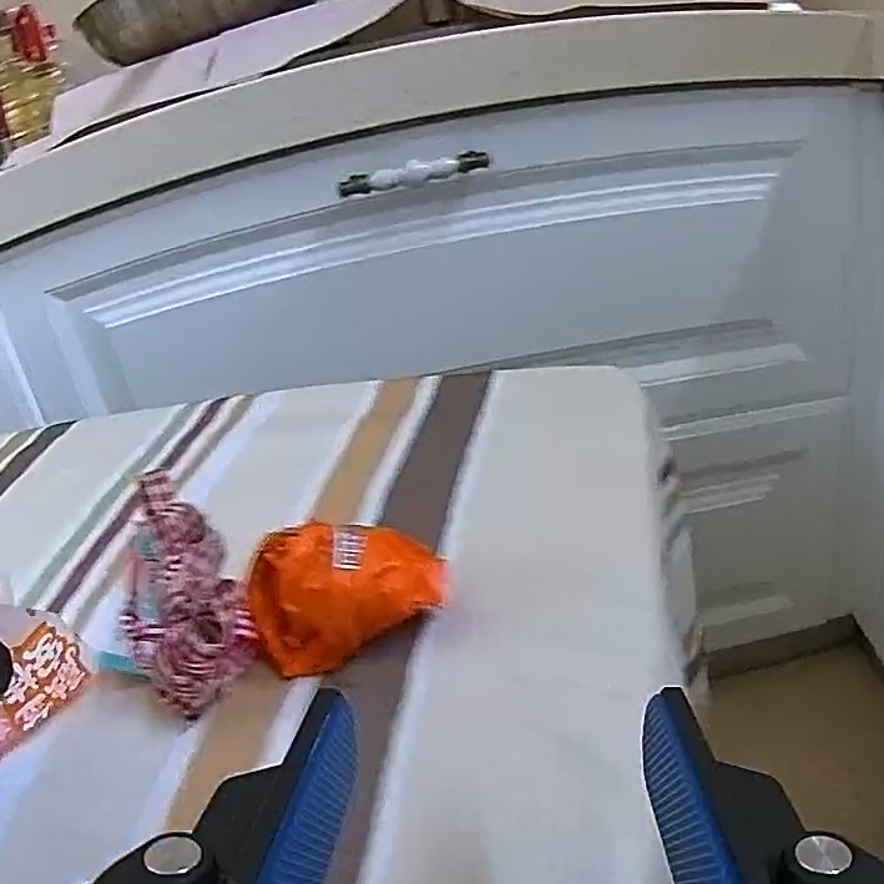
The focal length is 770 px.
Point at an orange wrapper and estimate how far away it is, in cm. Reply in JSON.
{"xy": [323, 587], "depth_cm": 21.3}
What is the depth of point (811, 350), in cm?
68.9
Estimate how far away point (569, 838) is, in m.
0.169
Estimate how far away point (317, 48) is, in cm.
52.7
